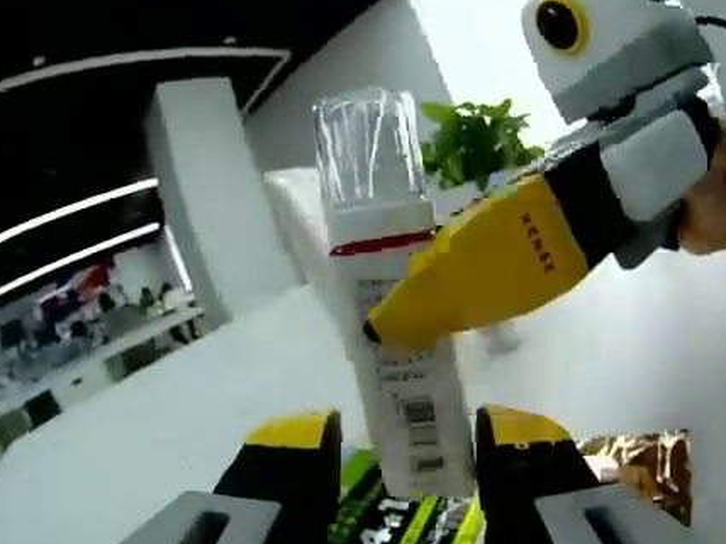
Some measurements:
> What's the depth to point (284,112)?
3551 millimetres
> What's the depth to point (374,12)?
2457 millimetres
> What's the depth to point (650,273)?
260 millimetres
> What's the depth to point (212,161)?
2774 millimetres
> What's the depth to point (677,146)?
58 millimetres
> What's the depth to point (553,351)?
235 millimetres
